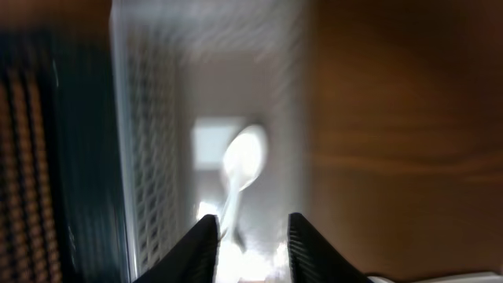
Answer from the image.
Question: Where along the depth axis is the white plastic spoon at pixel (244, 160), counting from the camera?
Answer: about 25.8 cm

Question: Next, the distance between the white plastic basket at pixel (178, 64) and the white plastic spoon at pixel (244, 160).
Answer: about 11.3 cm

